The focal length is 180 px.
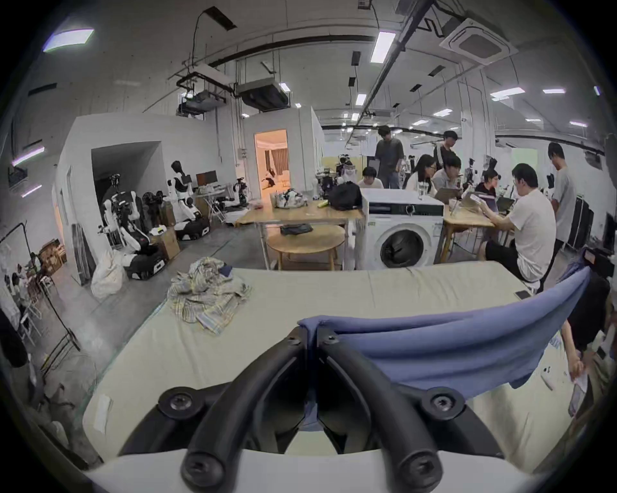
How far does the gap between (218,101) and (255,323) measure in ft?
19.372

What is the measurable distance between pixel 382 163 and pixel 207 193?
3.683m

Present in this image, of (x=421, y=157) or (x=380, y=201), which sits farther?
(x=421, y=157)

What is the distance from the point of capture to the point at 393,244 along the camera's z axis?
131.4 centimetres

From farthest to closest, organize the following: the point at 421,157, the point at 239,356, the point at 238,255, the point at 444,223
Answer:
1. the point at 238,255
2. the point at 421,157
3. the point at 444,223
4. the point at 239,356

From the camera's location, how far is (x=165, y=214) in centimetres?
343.1

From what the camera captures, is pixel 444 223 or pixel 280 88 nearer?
pixel 444 223

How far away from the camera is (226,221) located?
3.585 meters

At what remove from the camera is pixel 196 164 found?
4.182 m

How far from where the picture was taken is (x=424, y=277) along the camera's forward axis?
30.62 inches

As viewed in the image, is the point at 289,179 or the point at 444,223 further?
the point at 289,179

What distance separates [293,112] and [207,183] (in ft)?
11.253

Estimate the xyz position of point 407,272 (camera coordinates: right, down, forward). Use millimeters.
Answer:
(501, 133, 839)

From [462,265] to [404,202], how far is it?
0.547 metres

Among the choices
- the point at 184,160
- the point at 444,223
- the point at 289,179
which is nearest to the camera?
the point at 444,223

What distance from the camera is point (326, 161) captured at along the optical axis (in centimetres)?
631.8

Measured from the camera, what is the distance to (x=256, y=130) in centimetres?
512.3

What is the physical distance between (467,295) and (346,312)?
0.576m

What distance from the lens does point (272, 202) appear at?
5.271 ft

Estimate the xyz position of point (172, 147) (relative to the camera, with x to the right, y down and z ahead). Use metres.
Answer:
(-3.403, -2.483, 3.320)

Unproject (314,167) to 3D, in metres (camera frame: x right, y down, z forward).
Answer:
(0.203, -2.584, 5.610)

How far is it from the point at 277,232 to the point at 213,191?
287.1 cm

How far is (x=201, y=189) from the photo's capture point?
12.373ft
